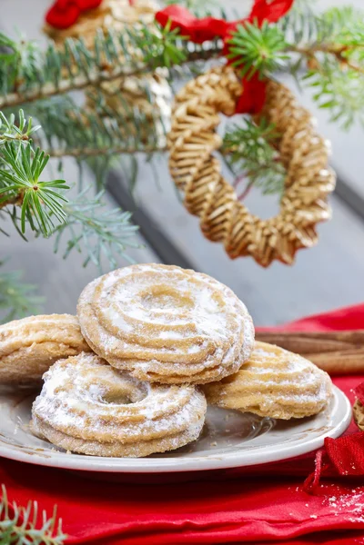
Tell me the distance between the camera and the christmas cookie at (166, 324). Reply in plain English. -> The distance from the camera to the christmas cookie at (166, 324) is 356 mm.
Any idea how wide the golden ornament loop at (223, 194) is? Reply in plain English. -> Edge to edge, the golden ornament loop at (223, 194) spans 67 mm.
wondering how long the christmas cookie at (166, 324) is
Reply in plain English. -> The span of the christmas cookie at (166, 324) along its longest direction is 62 mm.
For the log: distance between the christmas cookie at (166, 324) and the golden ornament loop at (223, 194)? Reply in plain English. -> The vector from the christmas cookie at (166, 324) to the golden ornament loop at (223, 194) has a length of 120 mm.
